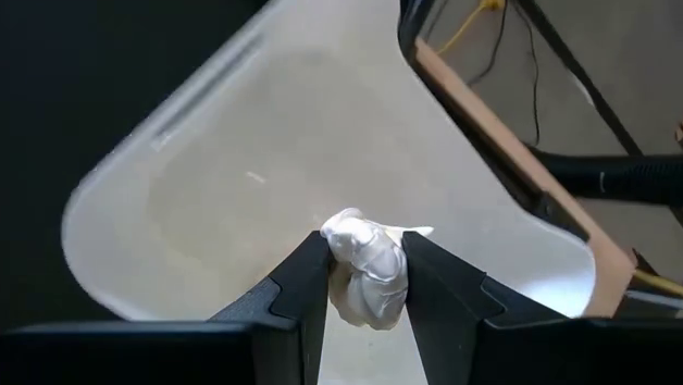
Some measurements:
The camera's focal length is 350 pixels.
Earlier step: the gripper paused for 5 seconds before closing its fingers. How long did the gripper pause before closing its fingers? 5 seconds
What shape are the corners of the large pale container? Rounded
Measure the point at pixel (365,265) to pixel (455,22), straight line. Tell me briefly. 133.9 centimeters or so.
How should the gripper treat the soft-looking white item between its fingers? Hold it gently but securely
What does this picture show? A black two-fingered gripper holds a crumpled, shiny white object above a pale tray or bin with rounded corners.
